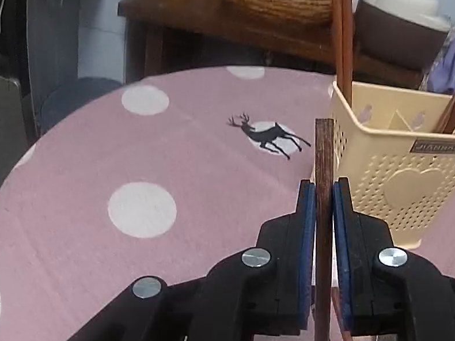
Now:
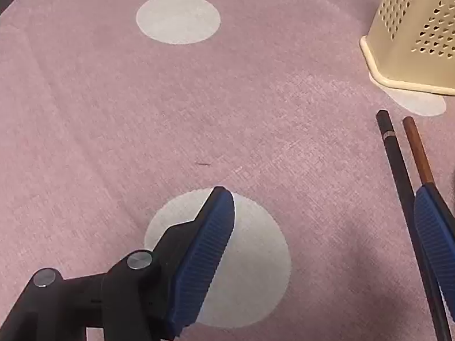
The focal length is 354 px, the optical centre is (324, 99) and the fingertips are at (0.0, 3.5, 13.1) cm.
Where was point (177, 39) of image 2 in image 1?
[143, 232]
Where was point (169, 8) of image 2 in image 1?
[133, 199]
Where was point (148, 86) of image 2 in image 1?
[124, 276]
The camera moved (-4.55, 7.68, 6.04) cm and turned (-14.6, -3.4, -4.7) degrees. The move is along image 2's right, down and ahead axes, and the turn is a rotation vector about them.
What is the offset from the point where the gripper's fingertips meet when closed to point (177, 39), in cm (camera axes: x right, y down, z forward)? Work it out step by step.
Match in image 1: (143, 232)
Lens distortion: too large to triangulate
Estimated depth ≈ 23.9 cm
Right of the camera ≈ -10.7 cm
Down from the camera ≈ -4.3 cm
From the fingertips = (right, down, depth) − fingertips = (-10.7, -4.3, 23.9) − (0.0, 3.5, 13.1) = (-10.7, -7.8, 10.8) cm
If I closed now, would that point be between the fingertips? no
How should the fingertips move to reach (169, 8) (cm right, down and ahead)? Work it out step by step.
Match in image 1: (133, 199)
Lens distortion: too large to triangulate
Estimated depth ≈ 26.1 cm
Right of the camera ≈ -12.6 cm
Down from the camera ≈ -7.4 cm
From the fingertips = (right, down, depth) − fingertips = (-12.6, -7.4, 26.1) − (0.0, 3.5, 13.1) = (-12.6, -10.9, 13.0) cm
If I closed now, would that point be between the fingertips? no
